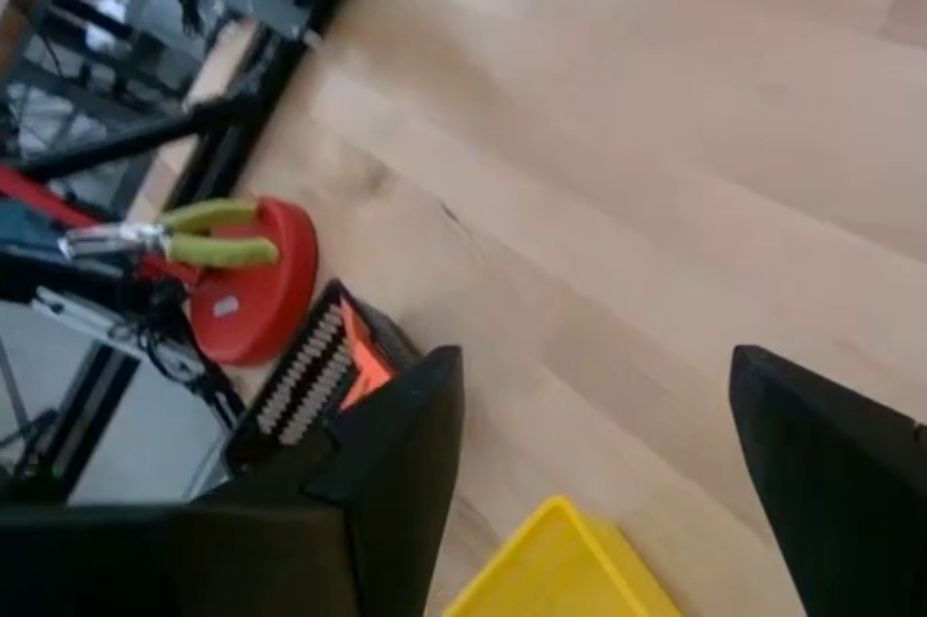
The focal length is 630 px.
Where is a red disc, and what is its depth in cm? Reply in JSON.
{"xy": [249, 301], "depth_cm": 50.2}
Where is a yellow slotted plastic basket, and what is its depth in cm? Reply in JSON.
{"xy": [564, 570], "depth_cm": 31.5}
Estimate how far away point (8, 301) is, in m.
0.53
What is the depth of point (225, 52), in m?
0.68
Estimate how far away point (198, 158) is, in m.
0.62
